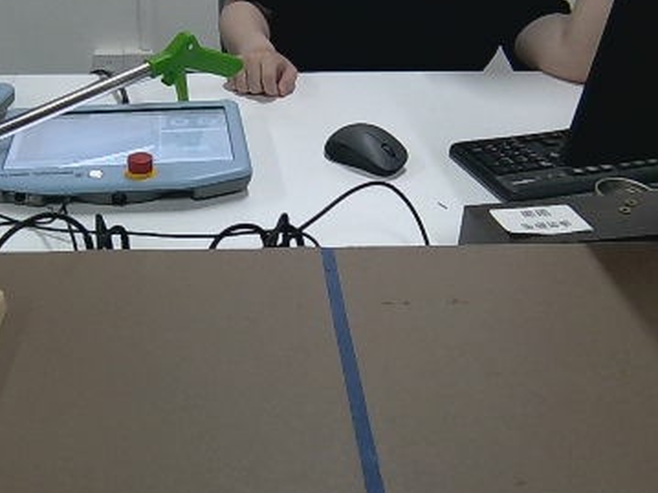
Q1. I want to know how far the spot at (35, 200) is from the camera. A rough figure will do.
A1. 894 millimetres

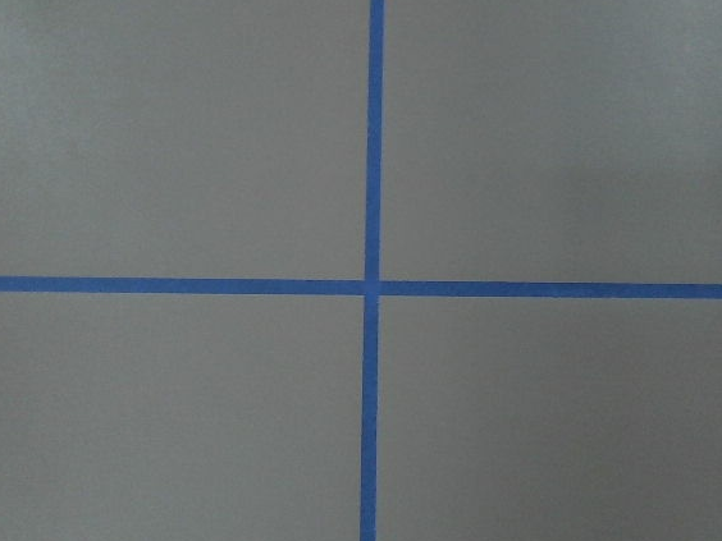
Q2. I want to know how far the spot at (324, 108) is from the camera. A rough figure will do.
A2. 406 millimetres

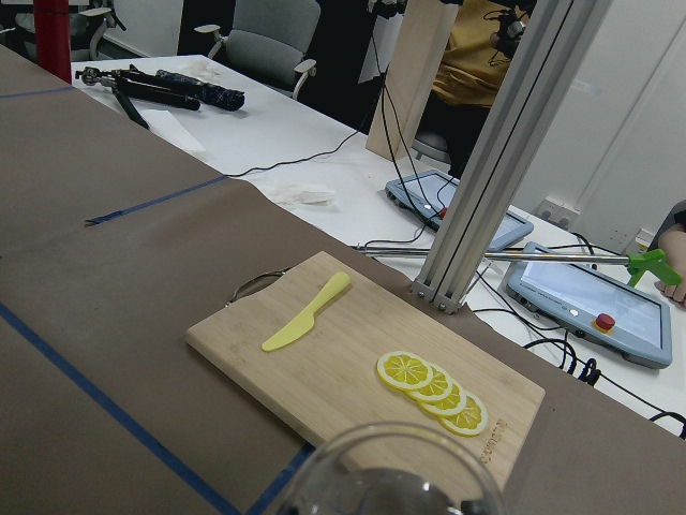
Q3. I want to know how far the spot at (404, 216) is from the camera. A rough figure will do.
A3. 1083 millimetres

